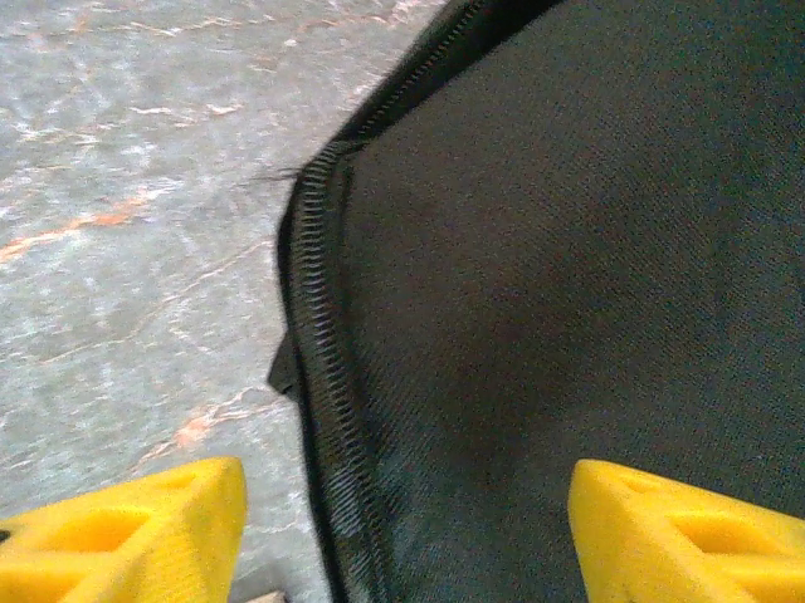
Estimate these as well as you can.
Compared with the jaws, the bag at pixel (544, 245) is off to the right.
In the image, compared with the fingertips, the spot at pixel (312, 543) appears lower.
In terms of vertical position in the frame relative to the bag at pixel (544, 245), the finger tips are further down.
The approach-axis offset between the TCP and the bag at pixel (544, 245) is 1.3 inches.
